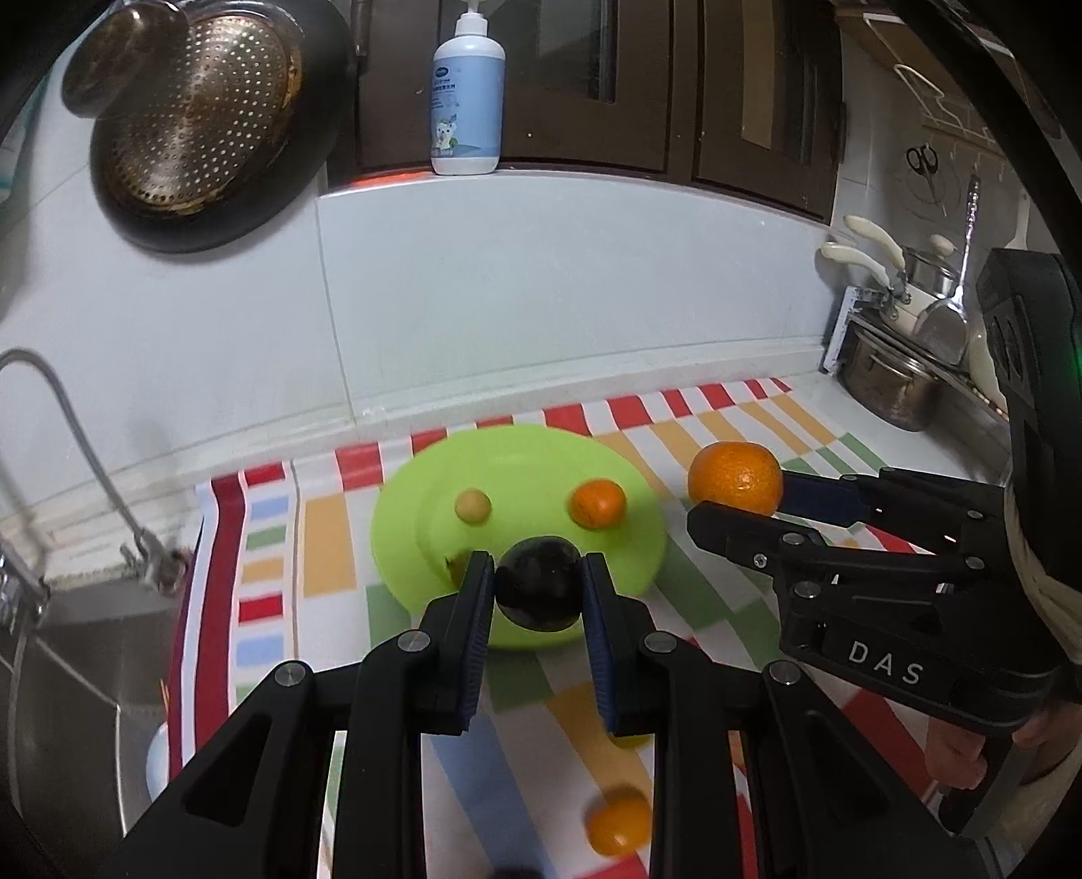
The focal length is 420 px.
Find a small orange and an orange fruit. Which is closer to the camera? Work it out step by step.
Small orange: at (599, 502), depth ≈ 29.5 cm
Orange fruit: at (734, 474), depth ≈ 14.2 cm
Depths: 14.2 < 29.5
Closer: orange fruit
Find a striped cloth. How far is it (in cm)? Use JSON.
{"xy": [283, 575], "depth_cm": 26.9}
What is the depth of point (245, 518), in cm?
31.1
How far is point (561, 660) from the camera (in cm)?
23.4
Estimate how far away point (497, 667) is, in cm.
22.9
